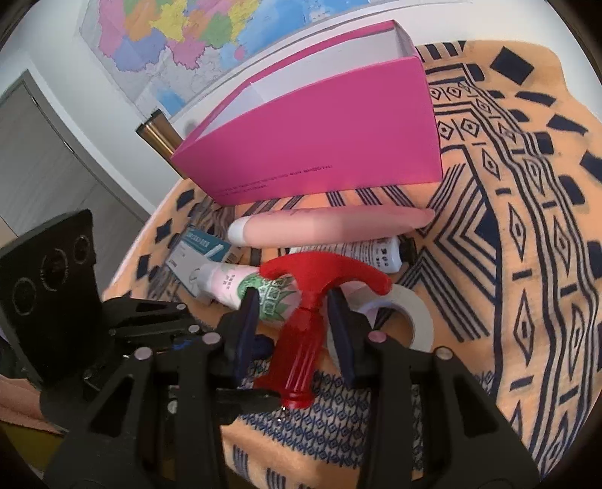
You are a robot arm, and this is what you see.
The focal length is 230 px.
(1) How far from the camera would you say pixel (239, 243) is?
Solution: 202 mm.
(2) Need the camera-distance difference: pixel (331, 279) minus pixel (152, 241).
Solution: -286 mm.
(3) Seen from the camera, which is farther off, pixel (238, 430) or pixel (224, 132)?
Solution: Pixel (224, 132).
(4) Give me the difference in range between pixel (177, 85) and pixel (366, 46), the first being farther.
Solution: 225 mm.
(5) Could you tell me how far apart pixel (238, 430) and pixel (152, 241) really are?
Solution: 395 mm.
